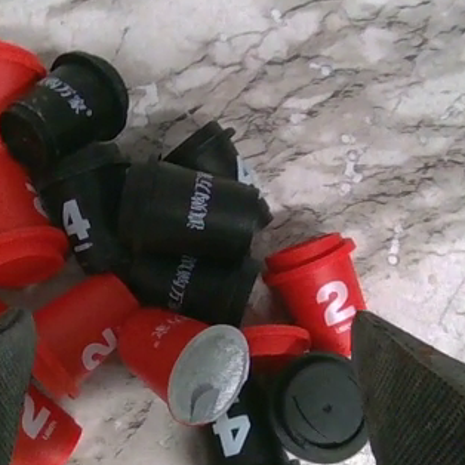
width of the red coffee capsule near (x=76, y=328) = 1.1 in
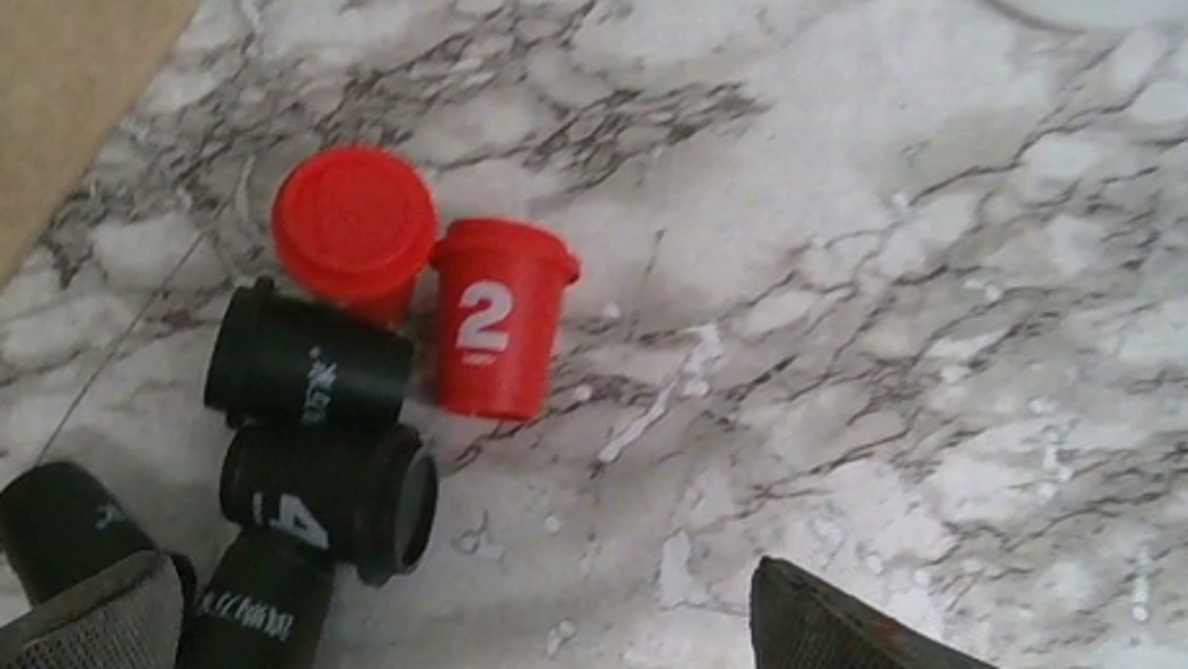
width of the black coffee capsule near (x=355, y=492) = 1.1 in
